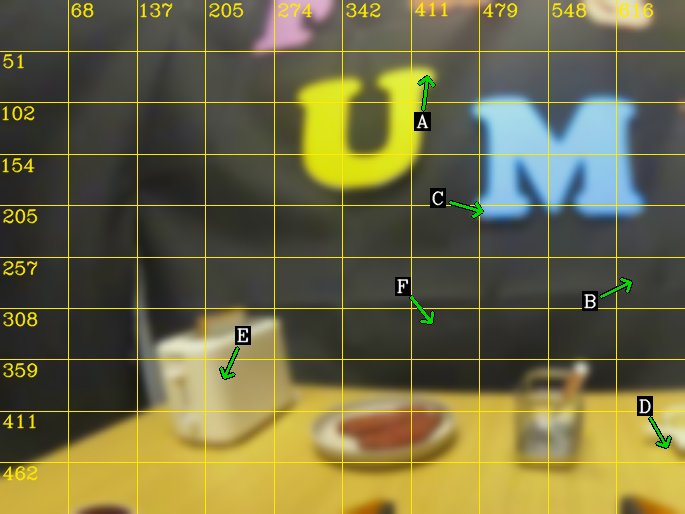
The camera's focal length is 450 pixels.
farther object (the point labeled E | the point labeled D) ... The point labeled E
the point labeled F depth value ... 33 in
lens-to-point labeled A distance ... 36 in
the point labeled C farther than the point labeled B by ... 6 in
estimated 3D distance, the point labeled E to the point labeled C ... 22 in
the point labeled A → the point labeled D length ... 36 in
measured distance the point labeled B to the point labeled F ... 15 in
